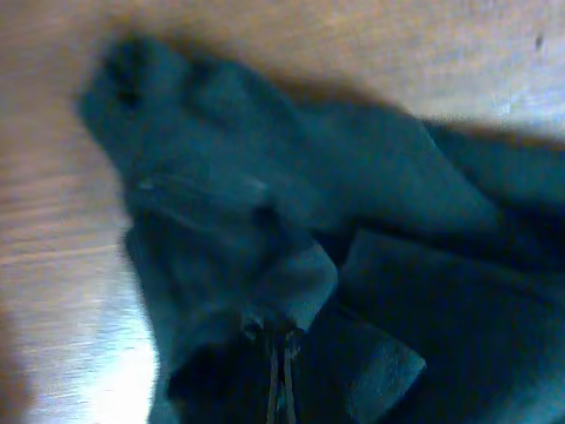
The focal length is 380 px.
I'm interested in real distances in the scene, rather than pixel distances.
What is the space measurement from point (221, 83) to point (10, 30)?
0.078 m

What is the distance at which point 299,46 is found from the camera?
130 mm

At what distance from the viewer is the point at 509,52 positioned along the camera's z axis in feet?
0.414

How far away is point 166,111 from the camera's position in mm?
136

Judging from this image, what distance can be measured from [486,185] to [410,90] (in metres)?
0.047

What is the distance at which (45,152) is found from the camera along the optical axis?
5.90 inches

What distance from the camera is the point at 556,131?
13.4cm

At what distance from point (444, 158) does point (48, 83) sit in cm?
14.8

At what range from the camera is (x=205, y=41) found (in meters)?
0.131

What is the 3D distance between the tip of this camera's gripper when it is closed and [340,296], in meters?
0.072

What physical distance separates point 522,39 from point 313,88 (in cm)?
7.0

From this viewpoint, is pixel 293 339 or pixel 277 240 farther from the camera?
pixel 277 240

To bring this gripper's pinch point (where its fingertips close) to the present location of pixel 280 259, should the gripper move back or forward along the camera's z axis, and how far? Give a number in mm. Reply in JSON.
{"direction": "forward", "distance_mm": 56}

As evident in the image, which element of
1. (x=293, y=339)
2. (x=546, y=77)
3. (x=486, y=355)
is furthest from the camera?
(x=486, y=355)

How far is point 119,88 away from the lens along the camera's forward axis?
13.7 centimetres

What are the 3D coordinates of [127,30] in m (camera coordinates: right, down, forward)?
(-0.053, -0.063, 0.132)

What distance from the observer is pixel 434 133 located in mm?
138

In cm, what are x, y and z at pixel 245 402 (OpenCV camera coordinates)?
(-0.6, 3.0, 6.0)

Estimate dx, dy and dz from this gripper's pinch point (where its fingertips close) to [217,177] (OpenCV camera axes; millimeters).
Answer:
(-25, -47, 52)

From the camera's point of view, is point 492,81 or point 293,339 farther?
point 492,81

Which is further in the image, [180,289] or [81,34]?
[180,289]

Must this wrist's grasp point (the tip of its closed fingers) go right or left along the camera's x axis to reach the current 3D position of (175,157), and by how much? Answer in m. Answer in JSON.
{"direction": "left", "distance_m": 0.040}

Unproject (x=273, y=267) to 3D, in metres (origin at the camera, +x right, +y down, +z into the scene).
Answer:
(-0.003, 0.022, 0.150)

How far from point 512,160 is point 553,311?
0.210ft

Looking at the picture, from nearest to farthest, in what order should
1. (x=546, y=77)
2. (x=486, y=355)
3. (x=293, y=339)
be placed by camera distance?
(x=293, y=339), (x=546, y=77), (x=486, y=355)

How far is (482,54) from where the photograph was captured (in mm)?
127
